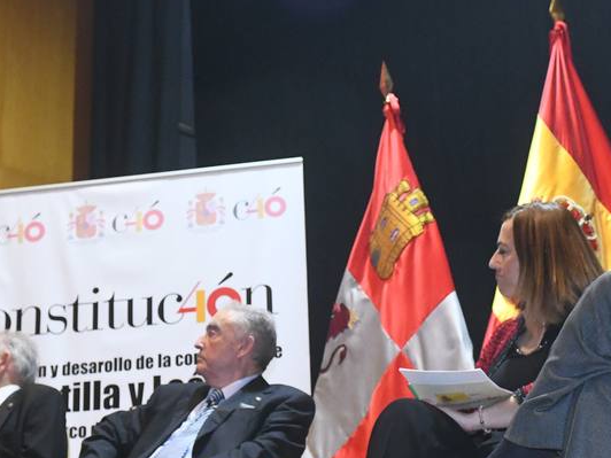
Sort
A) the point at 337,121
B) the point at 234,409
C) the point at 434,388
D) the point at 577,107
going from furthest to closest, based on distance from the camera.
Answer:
the point at 337,121
the point at 577,107
the point at 234,409
the point at 434,388

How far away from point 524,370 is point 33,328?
80.1 inches

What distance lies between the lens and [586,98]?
3995 millimetres

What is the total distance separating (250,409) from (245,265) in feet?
2.96

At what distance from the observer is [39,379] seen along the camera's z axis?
4184 mm

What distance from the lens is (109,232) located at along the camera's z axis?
4350 millimetres

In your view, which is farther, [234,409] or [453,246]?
[453,246]

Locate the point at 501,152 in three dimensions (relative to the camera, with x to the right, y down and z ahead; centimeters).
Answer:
(71, -28, 458)

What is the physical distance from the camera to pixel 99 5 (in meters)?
5.99

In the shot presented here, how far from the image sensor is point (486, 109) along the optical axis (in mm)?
4698

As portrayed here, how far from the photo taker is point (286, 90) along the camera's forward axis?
5.45 m

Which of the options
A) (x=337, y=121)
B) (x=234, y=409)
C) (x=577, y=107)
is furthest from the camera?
(x=337, y=121)

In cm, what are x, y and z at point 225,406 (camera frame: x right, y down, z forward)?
(-22, 49, 337)

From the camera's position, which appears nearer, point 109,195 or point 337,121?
point 109,195

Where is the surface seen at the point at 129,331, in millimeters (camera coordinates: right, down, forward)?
(-598, 348, 4185)

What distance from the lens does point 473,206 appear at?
15.0 ft

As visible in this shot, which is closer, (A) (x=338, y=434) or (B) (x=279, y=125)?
(A) (x=338, y=434)

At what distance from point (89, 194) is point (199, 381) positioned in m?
1.06

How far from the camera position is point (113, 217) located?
4.37 metres

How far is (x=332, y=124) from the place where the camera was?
5.23m

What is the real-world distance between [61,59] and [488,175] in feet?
7.76

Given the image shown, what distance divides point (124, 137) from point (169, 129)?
20 centimetres

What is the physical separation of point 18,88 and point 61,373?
1960 mm
